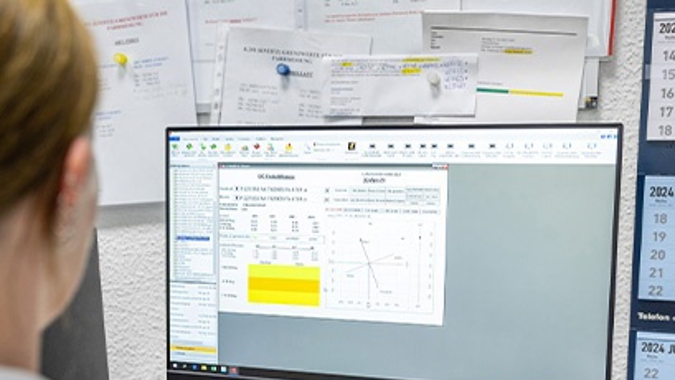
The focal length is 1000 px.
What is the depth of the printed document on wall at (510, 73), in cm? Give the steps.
Endpoints: (422, 46), (586, 50)
Real size ≈ 18.1 cm
Size in the image = √((586 - 422)² + (50 - 46)²) = 164 px
Distance from the camera = focal length · real size / size in the image = 1000 · 18.1 / 164 = 110.4 cm
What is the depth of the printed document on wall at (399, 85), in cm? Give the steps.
Endpoints: (321, 85), (477, 85)
Real size ≈ 18.0 cm
Size in the image = 477 - 321 = 156 px
Distance from the camera = focal length · real size / size in the image = 1000 · 18.0 / 156 = 115.4 cm
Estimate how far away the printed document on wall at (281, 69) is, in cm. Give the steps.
Endpoints: (217, 43), (370, 53)
Real size ≈ 18.5 cm
Size in the image = √((370 - 217)² + (53 - 43)²) = 153 px
Distance from the camera = focal length · real size / size in the image = 1000 · 18.5 / 153 = 120.9 cm
